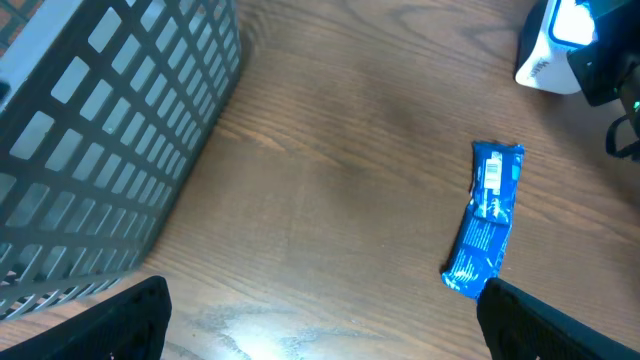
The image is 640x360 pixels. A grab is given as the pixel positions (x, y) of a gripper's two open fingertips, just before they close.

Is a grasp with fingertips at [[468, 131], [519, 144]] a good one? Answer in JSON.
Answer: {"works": false, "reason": "slips"}

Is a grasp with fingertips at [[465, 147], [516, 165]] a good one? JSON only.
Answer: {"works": false, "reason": "off_balance"}

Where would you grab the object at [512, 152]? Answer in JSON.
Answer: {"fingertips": [[451, 204], [518, 227]]}

